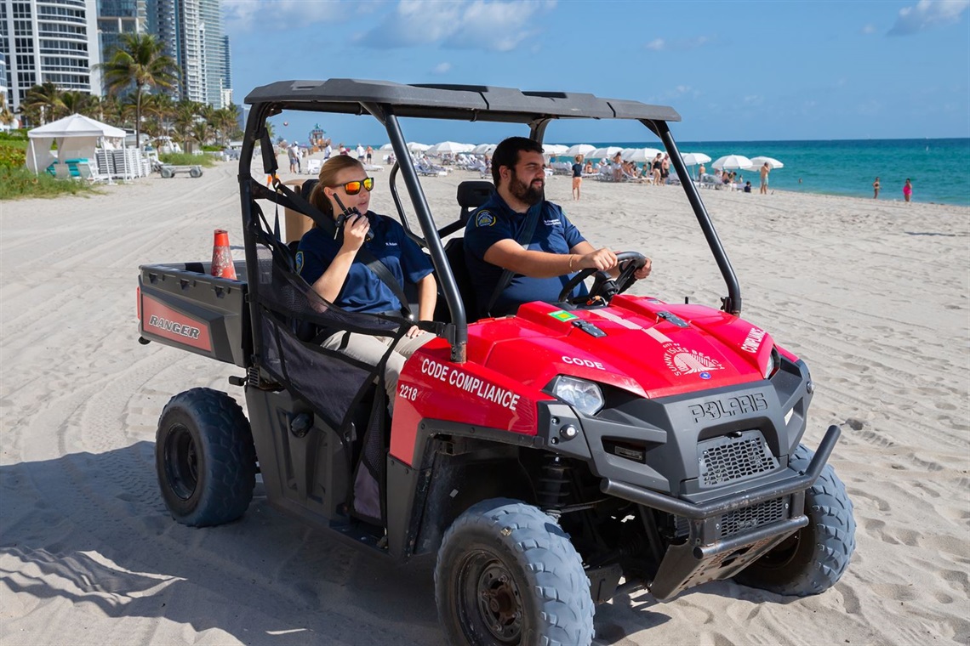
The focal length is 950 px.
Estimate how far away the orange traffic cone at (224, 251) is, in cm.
506.6
